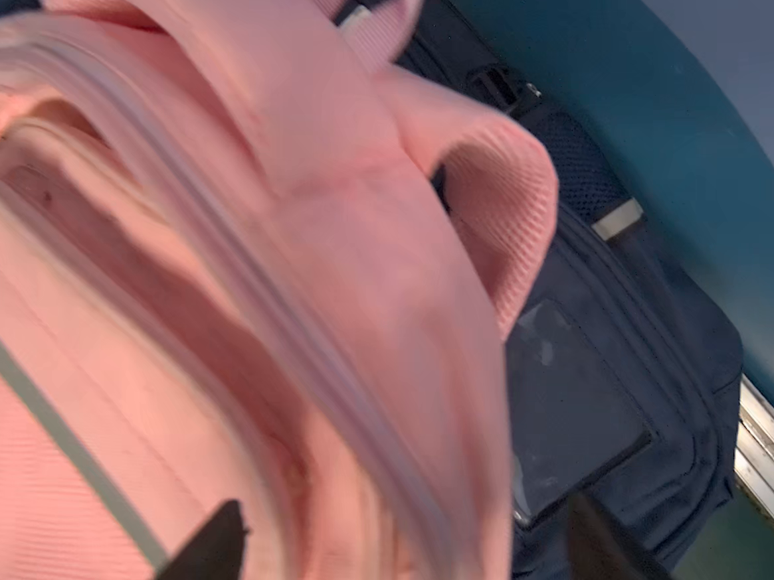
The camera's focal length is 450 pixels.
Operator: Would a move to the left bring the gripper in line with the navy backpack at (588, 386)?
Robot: no
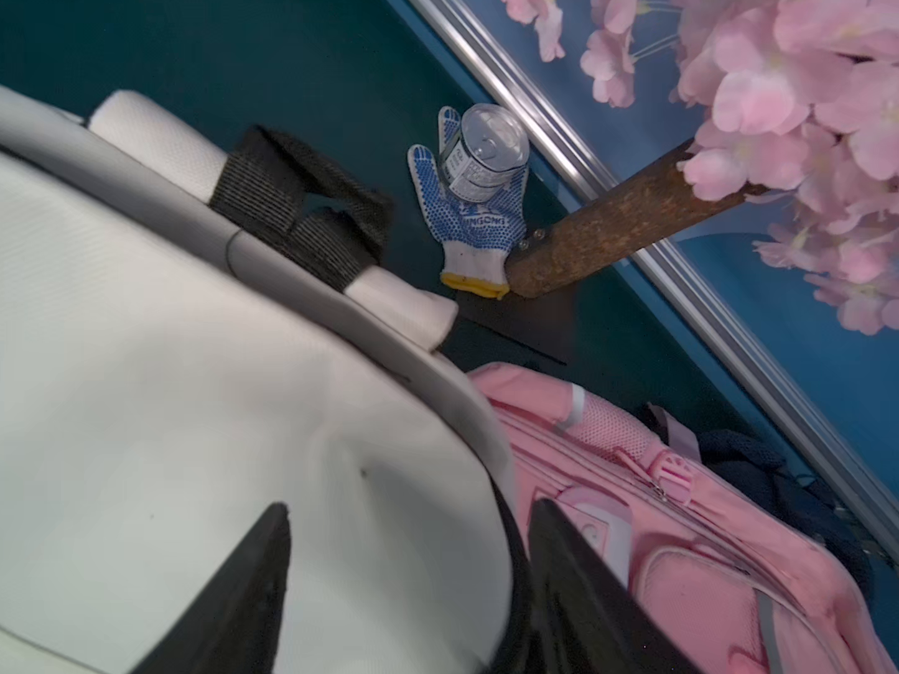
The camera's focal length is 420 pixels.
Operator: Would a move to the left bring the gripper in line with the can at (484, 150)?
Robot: no
